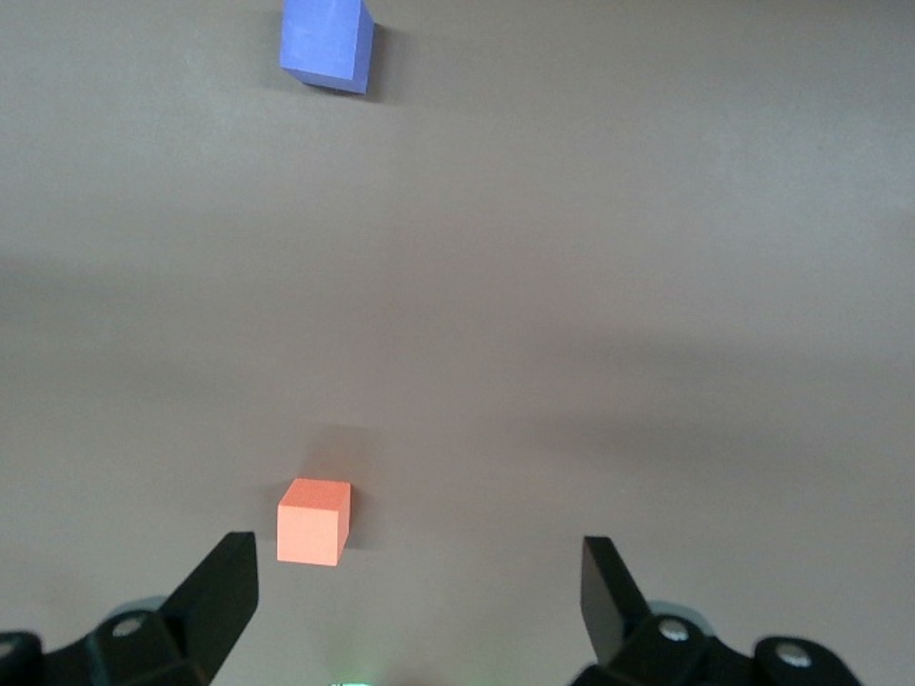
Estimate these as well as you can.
### Would moving the gripper right in the camera's view bring it closer to the orange block at (312, 513)?
no

### Swiping the blue block at (325, 46) away from the gripper: left or right, from the camera's view?
left

